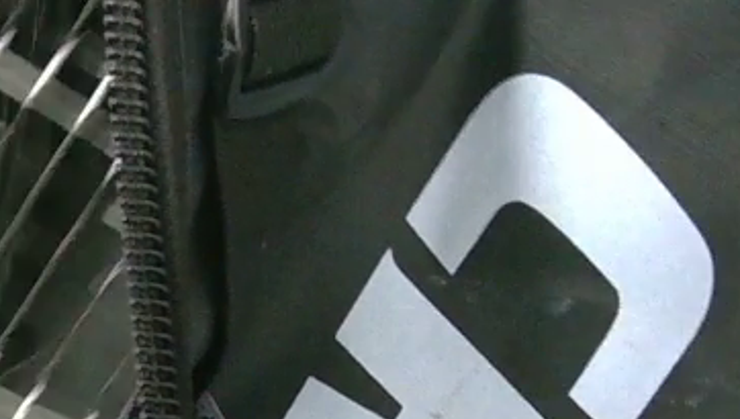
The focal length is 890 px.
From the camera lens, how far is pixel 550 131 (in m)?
0.226

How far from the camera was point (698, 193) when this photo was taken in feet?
0.716

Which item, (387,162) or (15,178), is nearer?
(387,162)

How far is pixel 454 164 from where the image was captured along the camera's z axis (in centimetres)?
23.0

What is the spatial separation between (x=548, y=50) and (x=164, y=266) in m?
0.147

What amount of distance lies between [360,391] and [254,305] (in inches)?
1.40

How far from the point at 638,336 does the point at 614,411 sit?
1.9cm

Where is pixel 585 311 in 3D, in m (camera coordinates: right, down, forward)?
(0.049, 0.025, 0.222)

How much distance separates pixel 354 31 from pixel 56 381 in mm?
130

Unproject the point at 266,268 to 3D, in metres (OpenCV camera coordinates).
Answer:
(-0.027, 0.015, 0.226)

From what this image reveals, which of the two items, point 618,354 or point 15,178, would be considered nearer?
point 618,354

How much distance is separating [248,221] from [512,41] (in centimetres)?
7.6

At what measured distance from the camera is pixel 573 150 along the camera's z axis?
0.225m

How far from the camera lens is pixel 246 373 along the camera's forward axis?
0.747ft

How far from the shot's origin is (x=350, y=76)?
0.227 metres

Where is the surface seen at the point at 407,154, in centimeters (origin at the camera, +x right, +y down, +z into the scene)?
(0.8, -1.3, 23.1)

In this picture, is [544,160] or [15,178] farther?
[15,178]

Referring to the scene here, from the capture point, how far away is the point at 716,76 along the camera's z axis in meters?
0.219

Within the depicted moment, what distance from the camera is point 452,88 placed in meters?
0.230

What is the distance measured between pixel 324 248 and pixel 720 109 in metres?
0.093

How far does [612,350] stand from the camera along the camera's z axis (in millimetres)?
220
